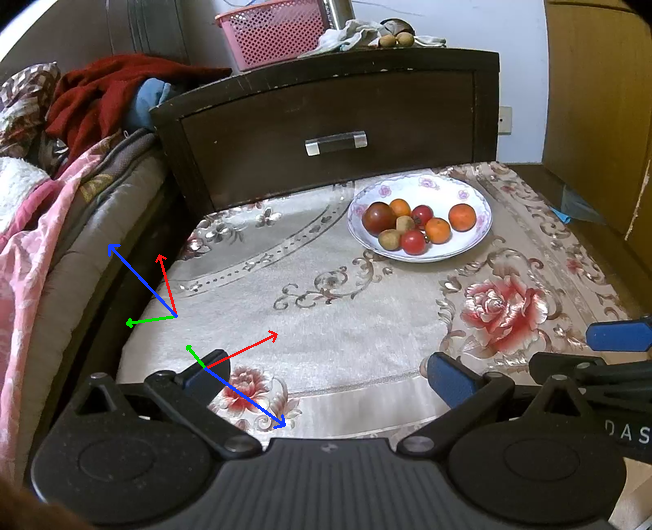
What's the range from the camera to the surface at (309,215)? The depth is 437 millimeters.
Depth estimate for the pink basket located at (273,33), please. Roughly 440 millimeters from the viewpoint.
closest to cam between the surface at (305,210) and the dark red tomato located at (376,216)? Should be the dark red tomato located at (376,216).
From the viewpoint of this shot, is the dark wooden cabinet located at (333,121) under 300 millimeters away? No.
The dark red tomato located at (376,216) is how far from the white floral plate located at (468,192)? 139 millimeters
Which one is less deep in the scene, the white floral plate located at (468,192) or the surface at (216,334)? The surface at (216,334) is closer to the camera.
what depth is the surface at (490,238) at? Around 335 millimeters.
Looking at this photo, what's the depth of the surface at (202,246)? That's 434 millimeters.
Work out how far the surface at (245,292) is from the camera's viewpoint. Roughly 353 millimeters.
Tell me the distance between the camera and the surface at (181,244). 460 millimeters from the camera.
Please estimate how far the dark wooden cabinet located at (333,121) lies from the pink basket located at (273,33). I get 286 millimeters.
